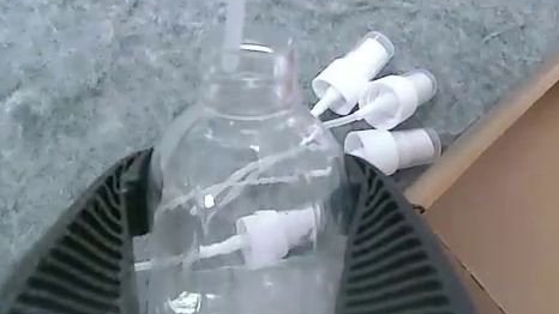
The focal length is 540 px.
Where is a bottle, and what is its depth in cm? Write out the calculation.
Position in the image: (247, 242)
Edges: (155, 199), (345, 205)
Span in pixels = sqrt((345 - 155)^2 + (205 - 199)^2) = 190 px
True span: about 4.2 cm
Distance = focal length * true span / span in pixels = 540 * 4.2 / 190 = 11.9 cm
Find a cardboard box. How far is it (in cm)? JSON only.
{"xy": [532, 203], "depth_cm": 26.5}
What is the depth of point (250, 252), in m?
0.119
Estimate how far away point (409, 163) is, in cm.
25.0
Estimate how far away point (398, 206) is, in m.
0.109
